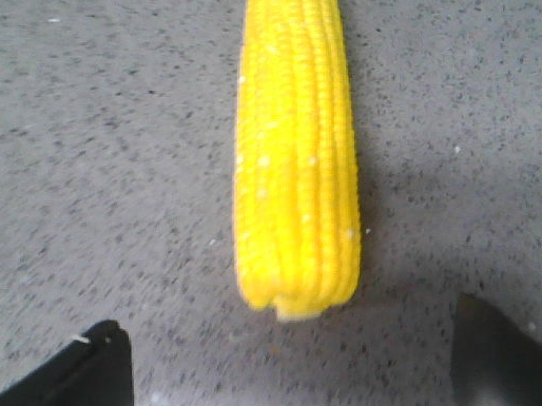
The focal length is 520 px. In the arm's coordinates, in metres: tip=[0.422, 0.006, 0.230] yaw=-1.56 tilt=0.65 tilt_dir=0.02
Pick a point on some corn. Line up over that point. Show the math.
Corn: pixel (296, 206)
Spot straight below the gripper: (300, 361)
Offset right in the image ≈ 0.000 m
Offset up in the image ≈ 0.055 m
Image right, in the arm's axes = (cos(yaw), sin(yaw)) = (cos(-1.56), sin(-1.56)) = (0.011, -1.000)
Image up, in the arm's axes = (-sin(yaw), cos(yaw)) = (1.000, 0.011)
Move = offset right · image right + offset up · image up = 0.000 · (0.011, -1.000) + 0.055 · (1.000, 0.011) = (0.055, 0.001) m
Goal = tip + move = (0.422, 0.006) + (0.055, 0.001) = (0.477, 0.007) m
Distance to move = √(0.055² + 0.001²) = 0.055 m
Lined up before the move (within 0.02 m)? 0.055 ≥ 0.02, so no
